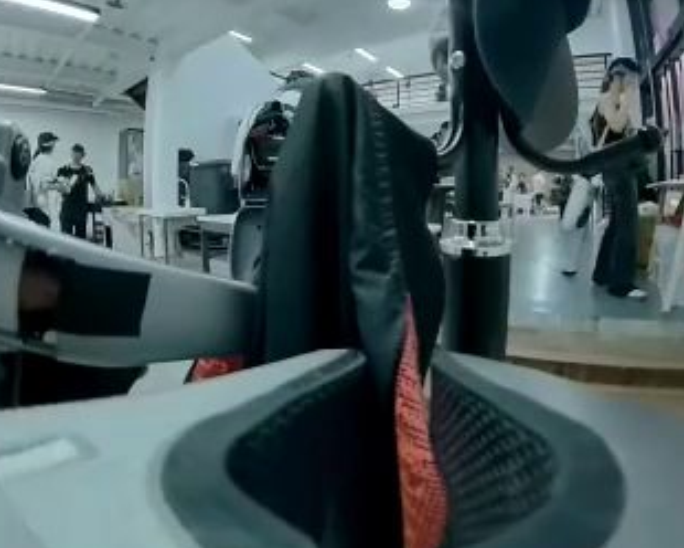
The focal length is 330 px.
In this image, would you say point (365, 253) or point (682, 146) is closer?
point (365, 253)

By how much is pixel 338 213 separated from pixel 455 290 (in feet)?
0.453

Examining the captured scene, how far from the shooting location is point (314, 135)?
11.9cm

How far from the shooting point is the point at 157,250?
3.452 meters

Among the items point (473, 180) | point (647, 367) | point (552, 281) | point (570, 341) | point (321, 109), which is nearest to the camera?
point (321, 109)

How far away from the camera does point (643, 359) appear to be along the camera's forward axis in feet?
4.025

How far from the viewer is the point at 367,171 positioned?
0.380 ft

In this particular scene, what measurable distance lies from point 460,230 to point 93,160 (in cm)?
573.5

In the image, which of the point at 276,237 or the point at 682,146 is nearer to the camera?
the point at 276,237

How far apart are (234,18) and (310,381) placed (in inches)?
143.43

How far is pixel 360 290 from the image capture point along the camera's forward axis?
0.383ft

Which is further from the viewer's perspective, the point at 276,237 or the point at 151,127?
the point at 151,127

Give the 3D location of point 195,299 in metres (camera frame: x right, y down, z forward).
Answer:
(-0.050, 0.010, 0.113)

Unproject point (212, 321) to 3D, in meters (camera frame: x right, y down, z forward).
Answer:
(-0.045, 0.018, 0.120)

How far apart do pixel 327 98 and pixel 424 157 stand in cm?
4.8

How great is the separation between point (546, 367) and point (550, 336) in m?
0.238

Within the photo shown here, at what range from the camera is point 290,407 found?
3.15 inches

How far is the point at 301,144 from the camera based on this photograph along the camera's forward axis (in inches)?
4.73

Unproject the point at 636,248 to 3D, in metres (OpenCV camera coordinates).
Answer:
(1.838, -0.059, 1.631)

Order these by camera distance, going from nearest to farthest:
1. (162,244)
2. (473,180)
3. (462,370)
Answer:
1. (462,370)
2. (473,180)
3. (162,244)

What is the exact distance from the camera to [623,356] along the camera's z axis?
129.3 cm

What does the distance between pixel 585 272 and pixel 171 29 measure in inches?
186.57

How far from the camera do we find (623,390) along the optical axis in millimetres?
1236
